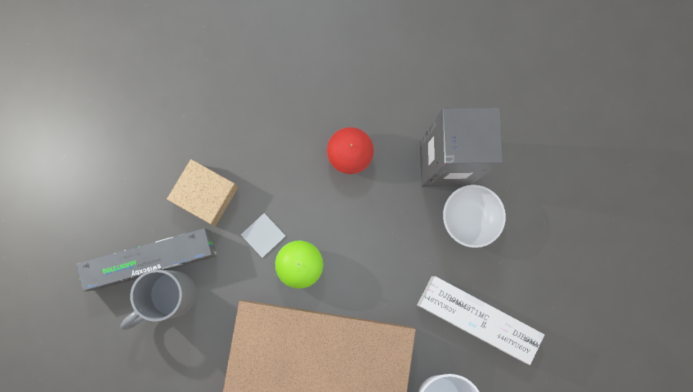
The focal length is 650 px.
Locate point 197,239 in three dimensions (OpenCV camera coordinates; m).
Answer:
(-0.205, 0.060, 0.894)

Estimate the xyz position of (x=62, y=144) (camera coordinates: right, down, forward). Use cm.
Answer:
(-41.5, -7.5, 95.2)

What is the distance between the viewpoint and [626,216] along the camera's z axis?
966mm

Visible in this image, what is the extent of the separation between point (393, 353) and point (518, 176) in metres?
0.32

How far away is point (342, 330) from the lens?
0.88 metres

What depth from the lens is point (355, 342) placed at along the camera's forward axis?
34.43 inches

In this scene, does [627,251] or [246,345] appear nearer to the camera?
[246,345]

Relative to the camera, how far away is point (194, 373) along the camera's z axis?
0.92m

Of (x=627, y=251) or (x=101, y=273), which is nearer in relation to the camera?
(x=101, y=273)

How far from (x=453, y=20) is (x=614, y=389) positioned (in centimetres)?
59.3

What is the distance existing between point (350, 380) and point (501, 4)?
23.74 inches

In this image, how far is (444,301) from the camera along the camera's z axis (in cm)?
90.6

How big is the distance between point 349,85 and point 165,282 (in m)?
0.39

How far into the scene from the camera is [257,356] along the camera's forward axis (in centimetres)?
86.8

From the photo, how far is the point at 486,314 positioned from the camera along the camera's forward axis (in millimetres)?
906

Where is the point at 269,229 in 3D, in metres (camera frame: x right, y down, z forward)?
(-0.112, 0.049, 0.943)

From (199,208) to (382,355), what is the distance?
32.2 cm

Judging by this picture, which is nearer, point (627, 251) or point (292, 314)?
point (292, 314)

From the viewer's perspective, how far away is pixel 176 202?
2.973ft

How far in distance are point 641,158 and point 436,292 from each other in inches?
14.86

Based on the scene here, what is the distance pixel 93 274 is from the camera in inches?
34.77
